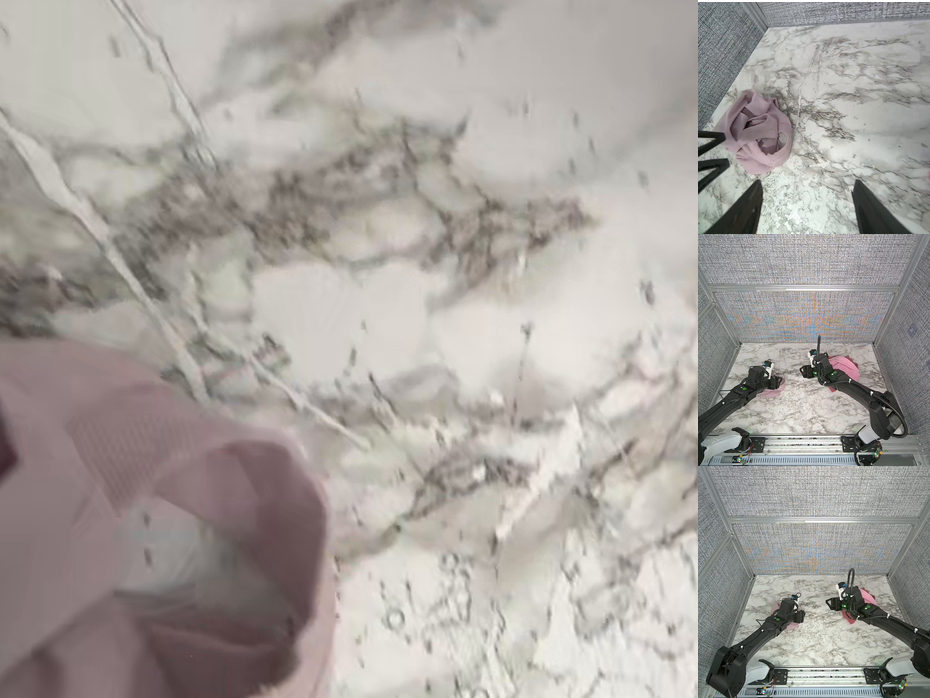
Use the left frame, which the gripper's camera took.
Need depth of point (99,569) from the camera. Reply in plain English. In this image, the depth of point (99,569) is roughly 202 mm.
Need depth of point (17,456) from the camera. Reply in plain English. In this image, the depth of point (17,456) is roughly 182 mm.
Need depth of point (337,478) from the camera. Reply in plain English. In this image, the depth of point (337,478) is roughly 254 mm.
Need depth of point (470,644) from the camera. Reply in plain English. In this image, the depth of point (470,644) is roughly 247 mm.
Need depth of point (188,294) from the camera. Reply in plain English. In this image, the depth of point (188,294) is roughly 261 mm.
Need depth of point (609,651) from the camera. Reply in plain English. In this image, the depth of point (609,651) is roughly 255 mm.
